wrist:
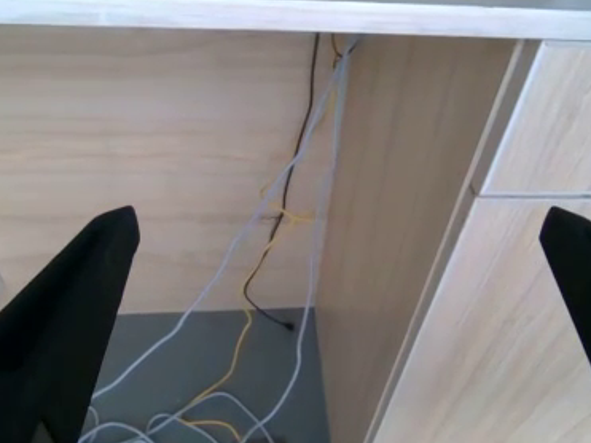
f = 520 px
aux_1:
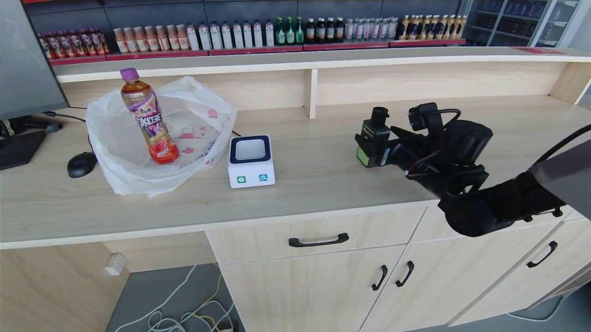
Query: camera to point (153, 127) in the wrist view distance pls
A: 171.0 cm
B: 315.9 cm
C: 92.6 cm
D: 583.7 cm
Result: C
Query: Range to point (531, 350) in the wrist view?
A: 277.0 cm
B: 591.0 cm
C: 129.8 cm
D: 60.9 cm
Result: D
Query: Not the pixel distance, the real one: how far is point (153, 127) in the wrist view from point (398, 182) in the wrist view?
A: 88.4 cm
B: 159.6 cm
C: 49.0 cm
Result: C
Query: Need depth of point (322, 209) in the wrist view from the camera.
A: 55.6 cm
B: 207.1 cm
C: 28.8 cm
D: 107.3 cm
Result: D
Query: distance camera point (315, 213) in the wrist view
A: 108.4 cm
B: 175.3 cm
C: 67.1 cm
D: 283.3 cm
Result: A
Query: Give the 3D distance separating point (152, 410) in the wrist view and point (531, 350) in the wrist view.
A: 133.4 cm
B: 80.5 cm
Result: B
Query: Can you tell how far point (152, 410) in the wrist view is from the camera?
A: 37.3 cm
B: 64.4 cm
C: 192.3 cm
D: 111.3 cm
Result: D
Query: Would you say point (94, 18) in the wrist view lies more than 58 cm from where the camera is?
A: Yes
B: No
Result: B
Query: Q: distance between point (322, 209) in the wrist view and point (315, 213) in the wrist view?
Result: 1.9 cm.
